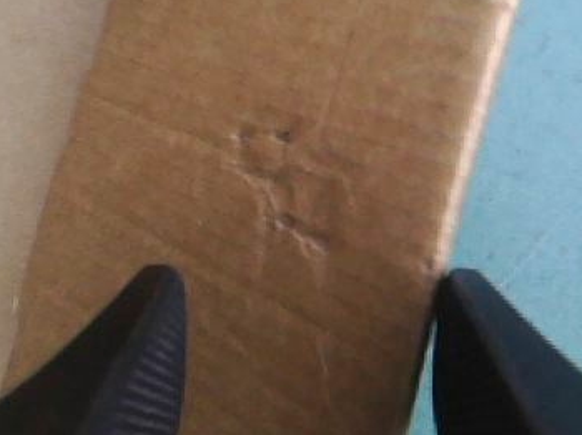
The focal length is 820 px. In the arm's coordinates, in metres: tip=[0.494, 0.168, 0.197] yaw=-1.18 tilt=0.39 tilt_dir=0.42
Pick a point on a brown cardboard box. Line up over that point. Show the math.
Brown cardboard box: at (281, 107)
Where the gripper would land: (309, 308)
Gap right in the image ≈ -0.005 m
Gap up in the image ≈ 0.033 m
Image right, in the arm's axes = (cos(yaw), sin(yaw)) = (cos(-1.18), sin(-1.18)) = (0.381, -0.925)
Image up, in the arm's axes = (-sin(yaw), cos(yaw)) = (0.925, 0.381)
Move = gap right × image right + gap up × image up = -0.005 × (0.381, -0.925) + 0.033 × (0.925, 0.381) = (0.029, 0.017) m
New position = tip + move = (0.494, 0.168) + (0.029, 0.017) = (0.523, 0.185) m
Distance to move = √(0.029² + 0.017²) = 0.034 m
Already lined up (within 0.02 m)? 0.034 ≥ 0.02, so no
